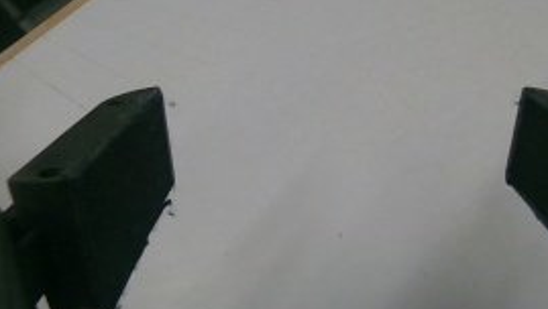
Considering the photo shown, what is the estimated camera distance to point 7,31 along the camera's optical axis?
57.61 inches

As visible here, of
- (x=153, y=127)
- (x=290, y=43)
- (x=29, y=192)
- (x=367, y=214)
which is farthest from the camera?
(x=290, y=43)

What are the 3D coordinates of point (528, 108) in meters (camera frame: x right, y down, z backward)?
(0.056, -0.010, -0.092)

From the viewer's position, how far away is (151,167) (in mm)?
98

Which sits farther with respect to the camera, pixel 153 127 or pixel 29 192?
pixel 153 127

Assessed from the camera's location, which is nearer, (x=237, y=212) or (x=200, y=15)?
(x=237, y=212)

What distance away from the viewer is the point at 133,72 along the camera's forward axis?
11.27 inches

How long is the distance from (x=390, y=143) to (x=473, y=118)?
0.105 feet

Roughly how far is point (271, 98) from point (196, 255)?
8.2cm

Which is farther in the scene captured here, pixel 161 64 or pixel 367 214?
pixel 161 64

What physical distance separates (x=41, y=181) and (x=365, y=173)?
115mm

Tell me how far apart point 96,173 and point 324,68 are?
0.497ft

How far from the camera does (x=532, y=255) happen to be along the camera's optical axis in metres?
0.120

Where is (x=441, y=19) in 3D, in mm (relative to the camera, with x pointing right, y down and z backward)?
(79, -64, -199)

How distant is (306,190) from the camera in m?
0.169

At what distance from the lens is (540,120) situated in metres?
0.088

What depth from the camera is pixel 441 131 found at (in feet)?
0.523

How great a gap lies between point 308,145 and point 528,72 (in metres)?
0.091

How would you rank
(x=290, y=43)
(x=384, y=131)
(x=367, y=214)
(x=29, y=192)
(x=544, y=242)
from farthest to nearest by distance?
(x=290, y=43)
(x=384, y=131)
(x=367, y=214)
(x=544, y=242)
(x=29, y=192)

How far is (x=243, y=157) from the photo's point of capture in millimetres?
195

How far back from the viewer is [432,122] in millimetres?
163

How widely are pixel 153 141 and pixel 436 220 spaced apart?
91mm

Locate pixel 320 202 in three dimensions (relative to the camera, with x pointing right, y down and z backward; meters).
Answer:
(0.018, 0.018, -0.163)
